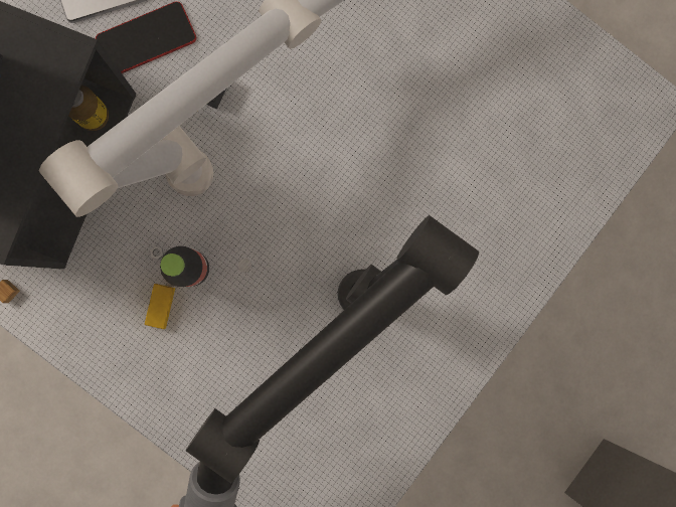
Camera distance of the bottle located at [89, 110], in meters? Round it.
1.08 m.
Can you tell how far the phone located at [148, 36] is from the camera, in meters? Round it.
1.19 m.
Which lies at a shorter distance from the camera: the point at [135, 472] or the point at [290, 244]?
The point at [290, 244].
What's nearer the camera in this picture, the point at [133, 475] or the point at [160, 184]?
The point at [160, 184].
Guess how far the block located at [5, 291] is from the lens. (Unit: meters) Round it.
1.14 m.
